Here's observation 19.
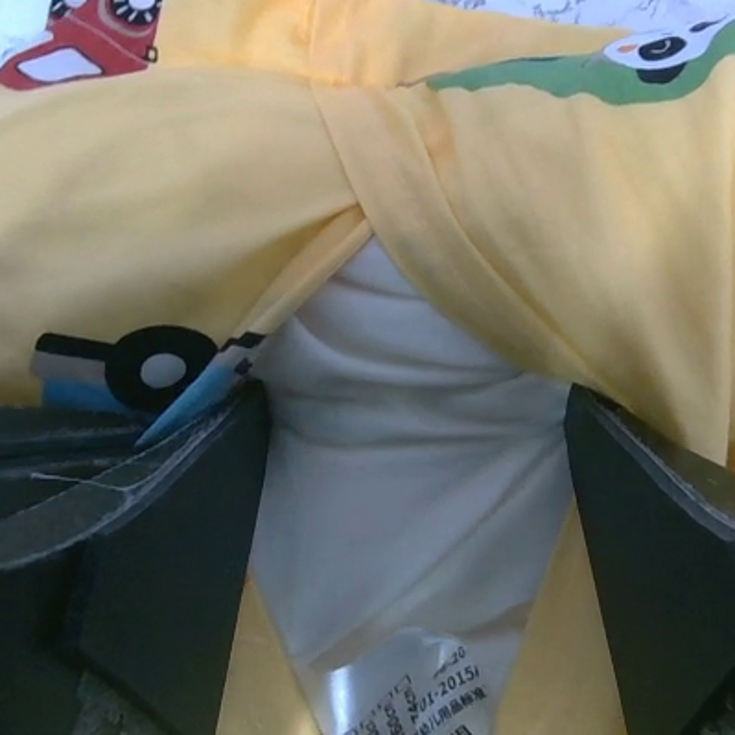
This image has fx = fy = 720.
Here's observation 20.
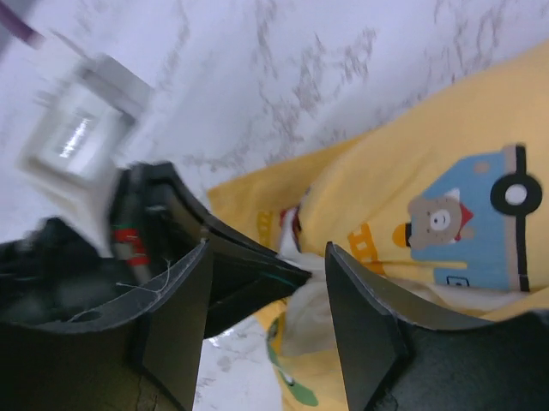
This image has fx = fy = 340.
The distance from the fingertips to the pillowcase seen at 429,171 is 11.1 cm.
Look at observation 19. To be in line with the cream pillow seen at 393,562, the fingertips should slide 0.5 cm left.
